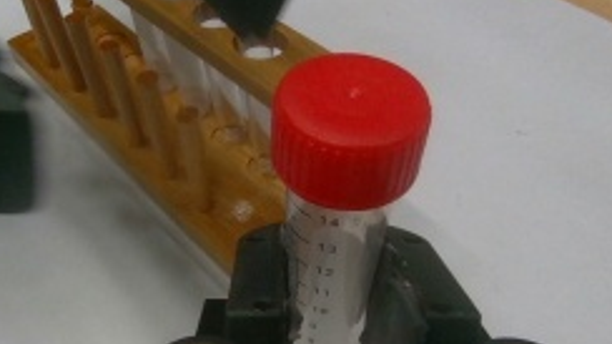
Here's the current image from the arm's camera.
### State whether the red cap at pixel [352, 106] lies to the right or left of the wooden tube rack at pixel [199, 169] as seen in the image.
right

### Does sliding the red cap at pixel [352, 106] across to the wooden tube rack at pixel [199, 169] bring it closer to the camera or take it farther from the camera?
farther

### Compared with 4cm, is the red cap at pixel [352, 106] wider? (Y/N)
N

